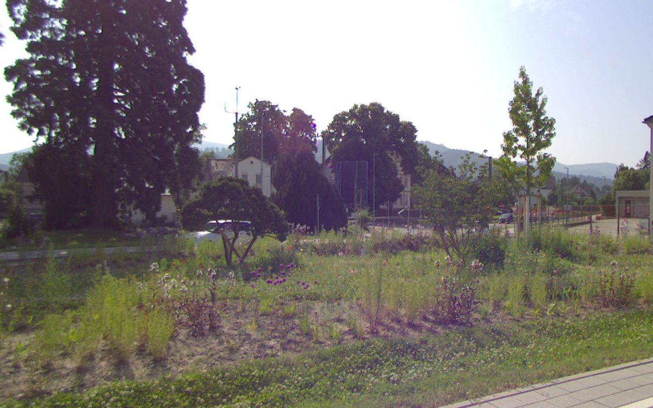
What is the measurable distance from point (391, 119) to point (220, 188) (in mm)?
69424

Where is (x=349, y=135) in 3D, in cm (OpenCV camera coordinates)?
(359, -1030, 7632)

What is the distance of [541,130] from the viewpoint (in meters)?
16.2

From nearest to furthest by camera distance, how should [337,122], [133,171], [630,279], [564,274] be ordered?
[630,279]
[564,274]
[133,171]
[337,122]

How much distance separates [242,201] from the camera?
11869 millimetres

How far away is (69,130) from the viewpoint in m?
35.4

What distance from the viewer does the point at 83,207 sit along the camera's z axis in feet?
112

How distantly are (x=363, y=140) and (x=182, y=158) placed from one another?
142 feet

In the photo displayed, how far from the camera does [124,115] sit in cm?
3237

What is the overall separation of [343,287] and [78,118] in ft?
100

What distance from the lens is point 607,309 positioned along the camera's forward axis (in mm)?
6836

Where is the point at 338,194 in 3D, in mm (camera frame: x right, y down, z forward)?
(1133, -858, 45618)

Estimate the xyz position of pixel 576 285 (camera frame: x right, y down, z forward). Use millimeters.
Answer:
(3972, 1235, 7560)

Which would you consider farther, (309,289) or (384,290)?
(309,289)

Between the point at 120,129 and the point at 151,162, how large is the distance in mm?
3334

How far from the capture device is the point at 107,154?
3262cm

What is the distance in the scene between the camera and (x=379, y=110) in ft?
251

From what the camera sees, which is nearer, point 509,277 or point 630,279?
point 509,277

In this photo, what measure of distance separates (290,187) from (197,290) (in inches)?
1377

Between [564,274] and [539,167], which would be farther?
[539,167]

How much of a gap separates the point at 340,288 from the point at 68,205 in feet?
108

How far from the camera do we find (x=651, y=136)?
114 ft

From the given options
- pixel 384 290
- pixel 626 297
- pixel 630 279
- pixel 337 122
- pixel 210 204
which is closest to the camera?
pixel 384 290
